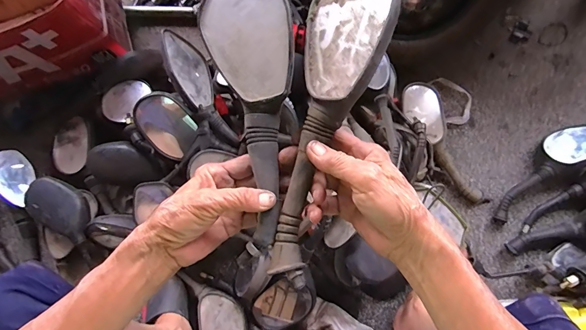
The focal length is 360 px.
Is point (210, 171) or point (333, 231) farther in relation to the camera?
point (333, 231)

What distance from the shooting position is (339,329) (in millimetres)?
661

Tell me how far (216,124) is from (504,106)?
63.7 centimetres

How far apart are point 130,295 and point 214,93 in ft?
1.472

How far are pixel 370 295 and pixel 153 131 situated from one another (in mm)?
605

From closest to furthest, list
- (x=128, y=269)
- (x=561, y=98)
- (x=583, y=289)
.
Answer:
(x=128, y=269)
(x=583, y=289)
(x=561, y=98)

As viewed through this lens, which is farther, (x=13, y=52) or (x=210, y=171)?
(x=13, y=52)

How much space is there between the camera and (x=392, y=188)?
0.278 m

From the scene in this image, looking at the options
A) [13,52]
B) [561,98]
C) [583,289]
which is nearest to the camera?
[583,289]

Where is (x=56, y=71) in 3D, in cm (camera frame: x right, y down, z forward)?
(-51.2, -20.2, 78.4)

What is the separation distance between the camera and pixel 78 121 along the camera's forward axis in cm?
79.7

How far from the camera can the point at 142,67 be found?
2.540 ft

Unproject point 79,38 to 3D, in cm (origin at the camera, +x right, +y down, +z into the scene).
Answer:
(-42.0, -24.8, 71.3)

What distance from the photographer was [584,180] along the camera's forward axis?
0.733 m

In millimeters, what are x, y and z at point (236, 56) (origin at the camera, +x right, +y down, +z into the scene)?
(-52, -100, 333)

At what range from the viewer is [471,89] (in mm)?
826

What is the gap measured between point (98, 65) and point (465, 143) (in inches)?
32.83

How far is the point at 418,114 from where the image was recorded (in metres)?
0.747

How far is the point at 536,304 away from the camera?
0.351 metres

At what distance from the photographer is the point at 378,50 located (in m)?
0.284

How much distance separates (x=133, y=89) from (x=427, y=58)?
0.628m

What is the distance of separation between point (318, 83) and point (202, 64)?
42.1 centimetres
